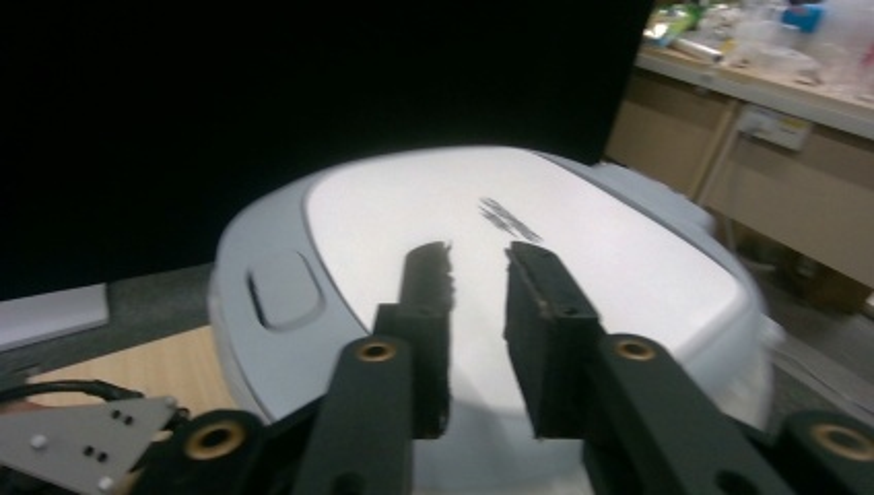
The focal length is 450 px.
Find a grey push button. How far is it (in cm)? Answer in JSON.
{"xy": [281, 289], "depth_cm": 15.7}
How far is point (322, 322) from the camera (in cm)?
14.1
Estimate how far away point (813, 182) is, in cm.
123.5
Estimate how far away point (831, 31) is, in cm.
135.5
